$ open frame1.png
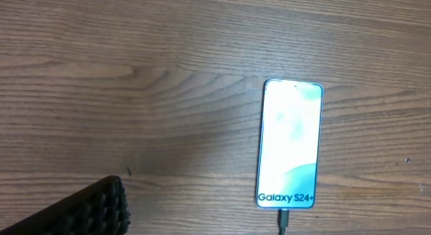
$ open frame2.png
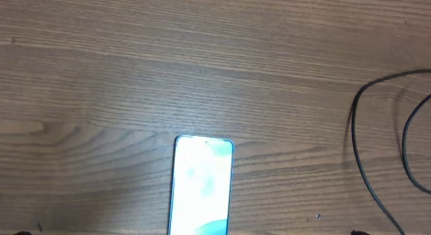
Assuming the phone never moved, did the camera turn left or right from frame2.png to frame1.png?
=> Left.
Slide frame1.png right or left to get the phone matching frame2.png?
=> Left.
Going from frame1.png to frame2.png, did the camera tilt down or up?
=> Up.
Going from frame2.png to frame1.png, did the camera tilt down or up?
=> Down.
